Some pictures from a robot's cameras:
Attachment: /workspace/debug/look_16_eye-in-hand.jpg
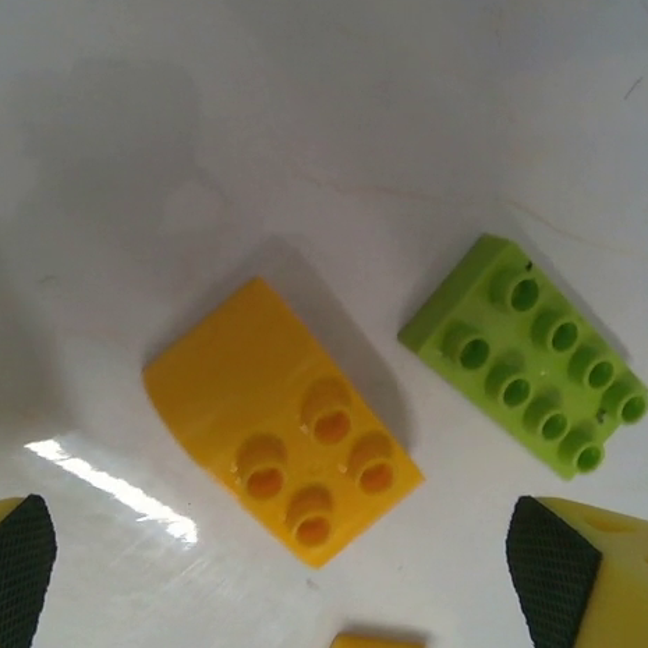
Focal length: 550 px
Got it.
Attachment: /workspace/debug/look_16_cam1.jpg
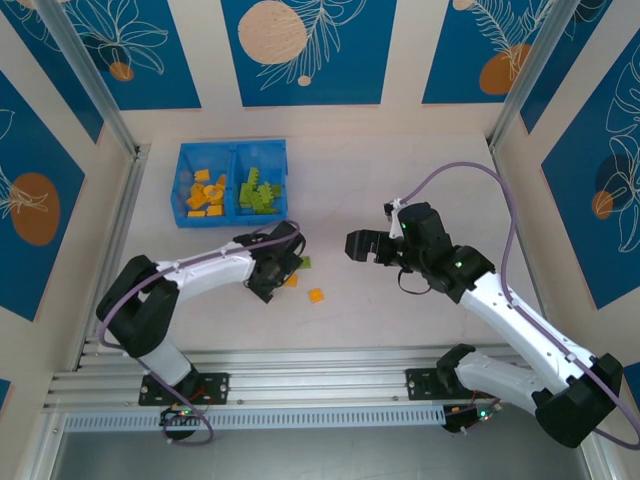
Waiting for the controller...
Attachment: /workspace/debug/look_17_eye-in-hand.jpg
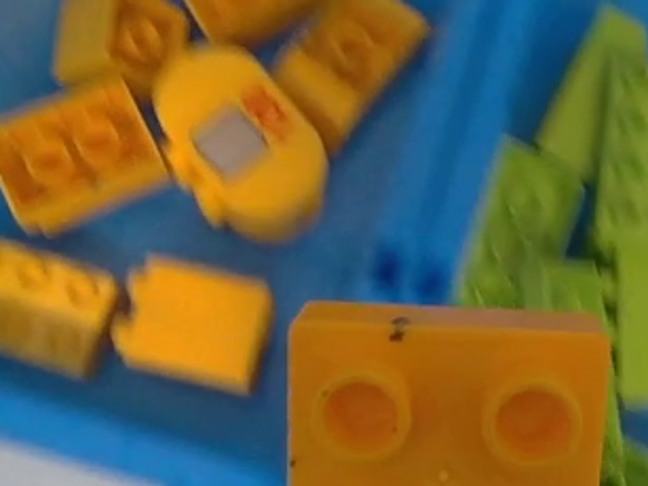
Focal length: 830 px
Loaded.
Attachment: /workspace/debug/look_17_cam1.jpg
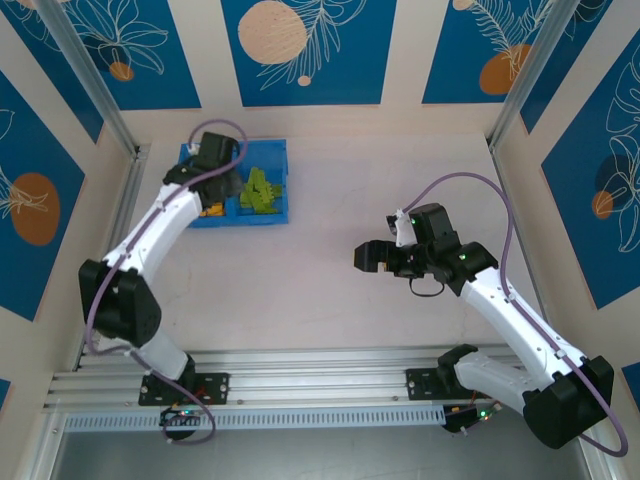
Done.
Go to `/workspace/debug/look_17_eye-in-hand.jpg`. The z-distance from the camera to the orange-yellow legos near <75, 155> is 26.3cm.
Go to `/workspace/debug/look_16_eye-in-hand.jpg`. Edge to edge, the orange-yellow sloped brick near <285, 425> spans 3.2cm.
